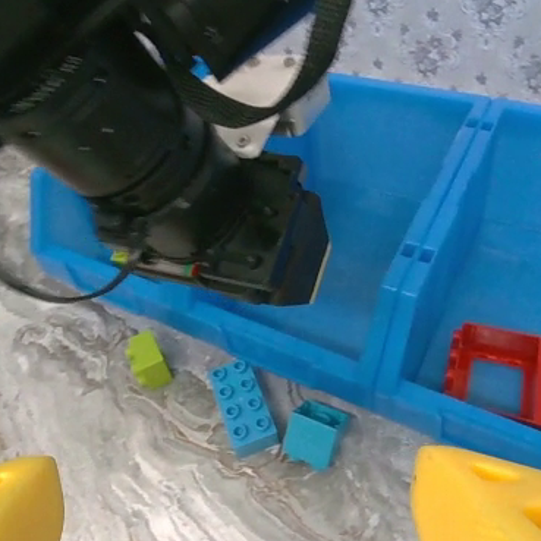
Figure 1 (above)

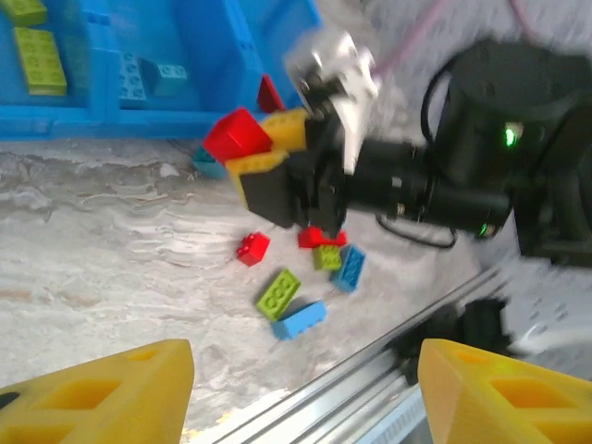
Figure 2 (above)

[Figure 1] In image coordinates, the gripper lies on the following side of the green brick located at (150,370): right.
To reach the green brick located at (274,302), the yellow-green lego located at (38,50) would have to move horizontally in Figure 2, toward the right.
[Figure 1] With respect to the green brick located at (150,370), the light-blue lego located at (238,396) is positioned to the right in the frame.
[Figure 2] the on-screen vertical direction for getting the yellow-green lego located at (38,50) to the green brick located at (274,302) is down
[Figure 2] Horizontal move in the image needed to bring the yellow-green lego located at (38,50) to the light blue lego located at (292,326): right.
